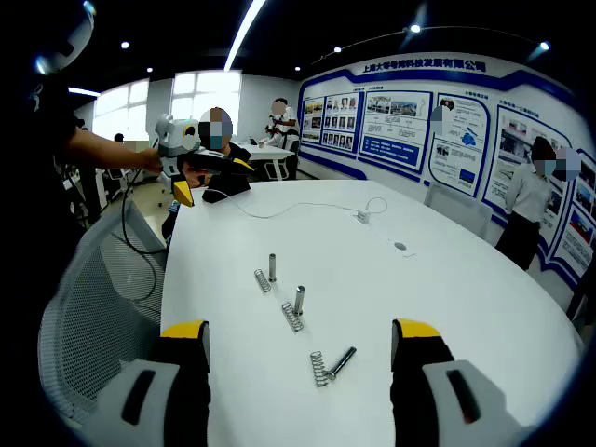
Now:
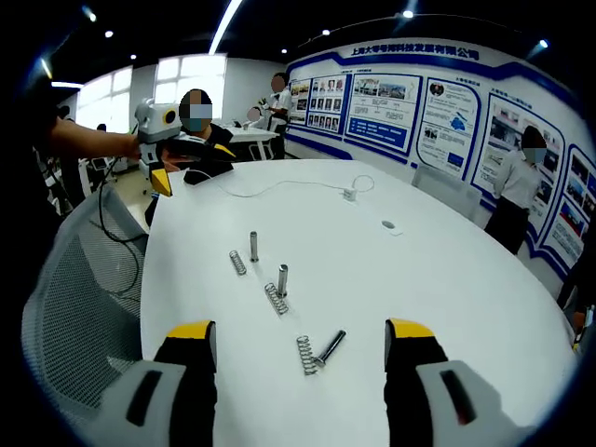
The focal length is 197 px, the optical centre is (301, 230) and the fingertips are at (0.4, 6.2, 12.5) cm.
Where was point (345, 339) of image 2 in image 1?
[355, 355]
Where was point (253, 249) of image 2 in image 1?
[272, 270]
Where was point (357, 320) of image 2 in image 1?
[366, 337]
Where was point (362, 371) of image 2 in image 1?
[370, 383]
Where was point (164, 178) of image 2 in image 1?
[186, 189]
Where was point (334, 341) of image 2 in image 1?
[345, 356]
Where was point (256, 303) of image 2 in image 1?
[273, 320]
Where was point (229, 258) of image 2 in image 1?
[247, 276]
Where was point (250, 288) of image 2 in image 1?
[267, 305]
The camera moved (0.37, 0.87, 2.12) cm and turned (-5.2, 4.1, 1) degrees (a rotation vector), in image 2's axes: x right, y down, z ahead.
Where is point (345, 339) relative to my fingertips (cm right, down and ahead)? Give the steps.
Match in image 1: (355, 355)
Lens distortion: too large to triangulate
Depth ≈ 23.0 cm
Right of the camera ≈ 5.9 cm
Down from the camera ≈ 14.5 cm
Offset = (right, down, depth) − fingertips = (5.9, 14.5, 23.0) − (0.4, 6.2, 12.5) = (5.5, 8.3, 10.5) cm
Between the fingers? no
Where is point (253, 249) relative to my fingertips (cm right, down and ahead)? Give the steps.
Match in image 1: (272, 270)
Lens distortion: small
Corrected for the turn = (272, 270) rotated by (5.2, -4.1, -1) degrees = (258, 253)
Shift in x = 258 − 253 = 5 px, too small to triangulate
Depth ≈ 32.6 cm
Right of the camera ≈ -8.1 cm
Down from the camera ≈ 3.1 cm
Offset = (right, down, depth) − fingertips = (-8.1, 3.1, 32.6) − (0.4, 6.2, 12.5) = (-8.5, -3.1, 20.1) cm
Between the fingers? no
